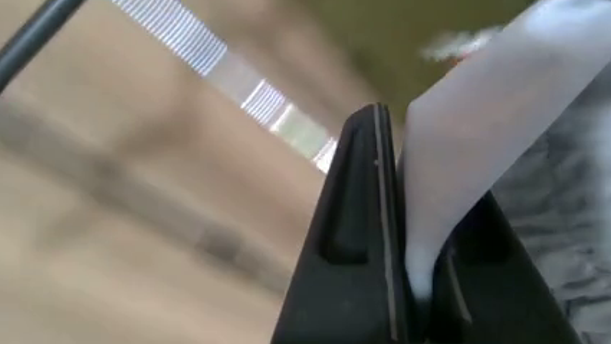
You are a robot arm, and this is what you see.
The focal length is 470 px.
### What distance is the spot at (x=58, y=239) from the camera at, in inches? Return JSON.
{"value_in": 29.6}

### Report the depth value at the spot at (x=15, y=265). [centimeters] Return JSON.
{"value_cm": 75.6}

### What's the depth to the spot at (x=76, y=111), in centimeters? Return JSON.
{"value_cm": 68.9}

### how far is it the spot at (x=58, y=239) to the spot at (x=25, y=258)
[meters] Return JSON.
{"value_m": 0.049}

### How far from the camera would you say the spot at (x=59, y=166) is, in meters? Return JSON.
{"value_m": 0.712}

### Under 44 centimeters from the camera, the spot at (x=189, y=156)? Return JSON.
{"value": false}

